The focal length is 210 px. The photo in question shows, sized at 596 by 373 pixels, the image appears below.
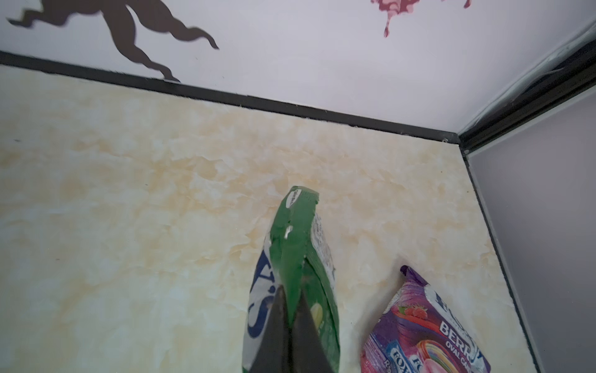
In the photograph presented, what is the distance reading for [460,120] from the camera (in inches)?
15.96

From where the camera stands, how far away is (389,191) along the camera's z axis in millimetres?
314

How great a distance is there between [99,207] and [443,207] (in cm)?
45.5

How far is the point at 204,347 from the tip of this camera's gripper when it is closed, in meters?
0.167

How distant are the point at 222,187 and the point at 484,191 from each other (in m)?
0.484

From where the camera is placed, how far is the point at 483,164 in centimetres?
40.9

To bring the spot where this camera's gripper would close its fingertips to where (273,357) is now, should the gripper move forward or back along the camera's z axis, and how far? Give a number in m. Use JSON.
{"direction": "back", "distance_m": 0.037}

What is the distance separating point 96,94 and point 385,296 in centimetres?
43.9

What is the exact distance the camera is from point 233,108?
31.1 centimetres

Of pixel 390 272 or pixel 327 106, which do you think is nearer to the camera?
pixel 390 272

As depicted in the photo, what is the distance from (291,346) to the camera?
2.59 inches

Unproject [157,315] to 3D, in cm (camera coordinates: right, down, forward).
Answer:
(-12.8, 12.3, 20.1)

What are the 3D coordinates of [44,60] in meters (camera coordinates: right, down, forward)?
(-0.345, -0.155, 0.291)

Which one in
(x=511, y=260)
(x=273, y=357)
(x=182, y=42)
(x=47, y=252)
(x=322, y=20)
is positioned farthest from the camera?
(x=511, y=260)

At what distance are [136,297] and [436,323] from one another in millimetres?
300

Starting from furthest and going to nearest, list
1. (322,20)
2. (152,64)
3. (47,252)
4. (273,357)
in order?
(152,64)
(322,20)
(47,252)
(273,357)

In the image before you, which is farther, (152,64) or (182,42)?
(152,64)

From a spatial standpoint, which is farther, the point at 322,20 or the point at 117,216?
the point at 322,20

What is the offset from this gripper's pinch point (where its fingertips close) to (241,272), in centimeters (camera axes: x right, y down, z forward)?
(-5.5, 4.5, 13.6)

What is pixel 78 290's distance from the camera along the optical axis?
19.6 cm

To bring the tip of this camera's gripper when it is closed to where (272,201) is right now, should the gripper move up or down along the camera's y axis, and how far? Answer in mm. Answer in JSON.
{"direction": "up", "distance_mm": 24}

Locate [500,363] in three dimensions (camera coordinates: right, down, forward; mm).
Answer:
(253, 207, 252)

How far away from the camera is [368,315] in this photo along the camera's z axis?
24.0 cm

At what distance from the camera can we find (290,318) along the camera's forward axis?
0.239ft

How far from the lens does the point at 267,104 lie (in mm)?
342

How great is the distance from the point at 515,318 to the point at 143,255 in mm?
467

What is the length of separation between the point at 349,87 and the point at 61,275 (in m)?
0.418
